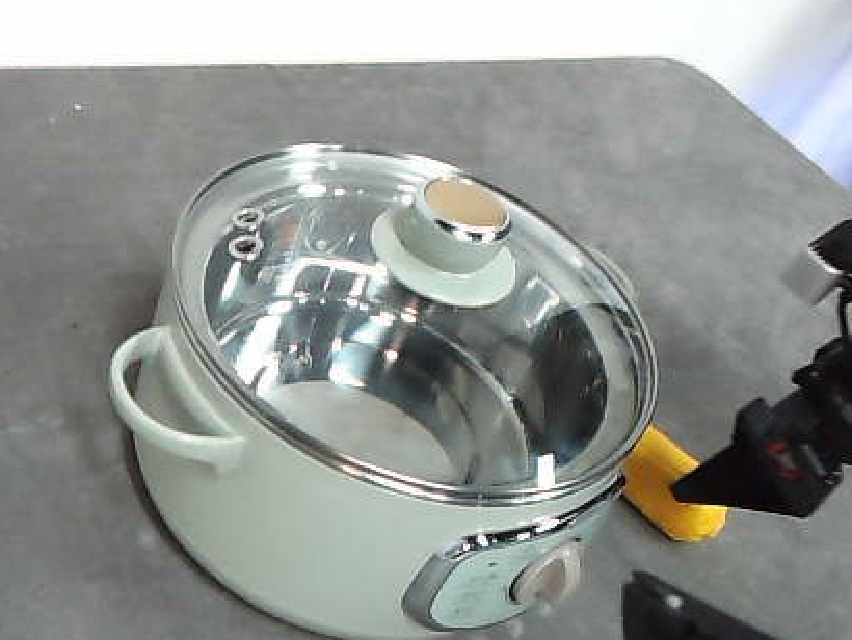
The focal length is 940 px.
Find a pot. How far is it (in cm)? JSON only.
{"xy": [387, 408], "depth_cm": 58.1}
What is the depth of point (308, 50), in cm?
88.4
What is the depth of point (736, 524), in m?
0.608
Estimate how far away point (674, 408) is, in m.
0.672
